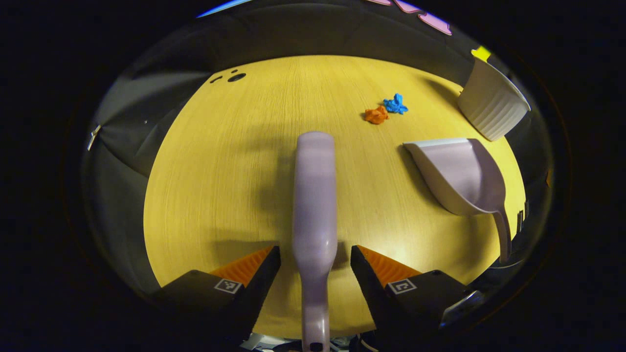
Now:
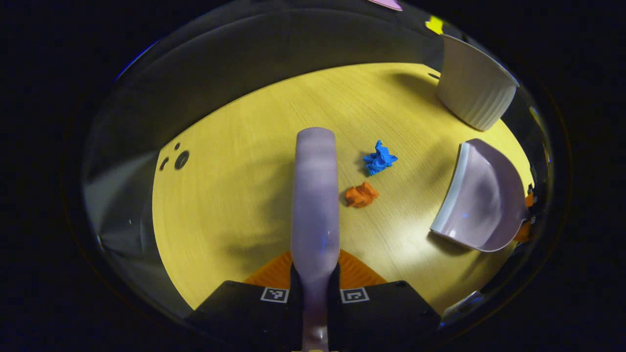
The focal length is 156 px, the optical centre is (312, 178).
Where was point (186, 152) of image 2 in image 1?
[240, 75]
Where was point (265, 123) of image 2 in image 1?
[320, 72]
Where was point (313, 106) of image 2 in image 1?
[358, 74]
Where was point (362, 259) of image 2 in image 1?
[366, 157]
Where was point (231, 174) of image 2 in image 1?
[284, 89]
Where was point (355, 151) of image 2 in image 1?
[380, 100]
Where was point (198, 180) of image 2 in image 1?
[251, 89]
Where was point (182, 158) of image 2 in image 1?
[235, 78]
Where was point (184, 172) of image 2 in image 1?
[238, 85]
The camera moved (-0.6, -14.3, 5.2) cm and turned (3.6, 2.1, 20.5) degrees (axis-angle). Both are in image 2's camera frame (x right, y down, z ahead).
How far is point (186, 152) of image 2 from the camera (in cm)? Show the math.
Same point in image 1: (240, 75)
Lens distortion: too large to triangulate
Depth ~ 26.8 cm
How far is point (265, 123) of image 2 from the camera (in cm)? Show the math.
Same point in image 1: (320, 72)
Lens distortion: too large to triangulate
Depth ~ 25.8 cm
